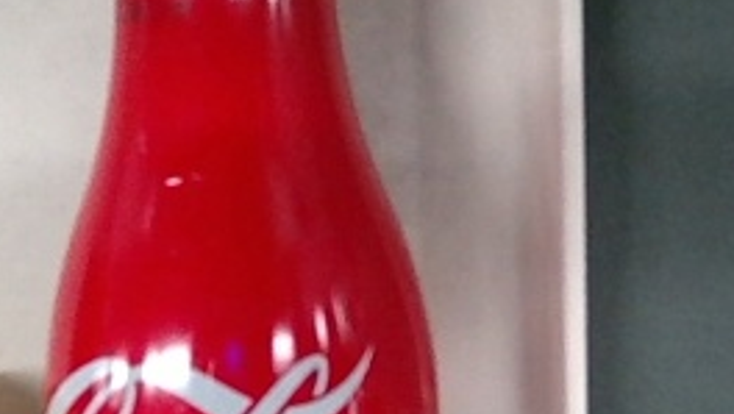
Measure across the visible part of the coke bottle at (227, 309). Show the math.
Real size ≈ 4.6 cm
Endpoints: (56, 313), (423, 306)
Apparent size = √((423 - 56)² + (313 - 306)²) = 367 px
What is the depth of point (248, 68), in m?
0.13
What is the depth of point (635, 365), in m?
0.17
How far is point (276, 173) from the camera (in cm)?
12.7
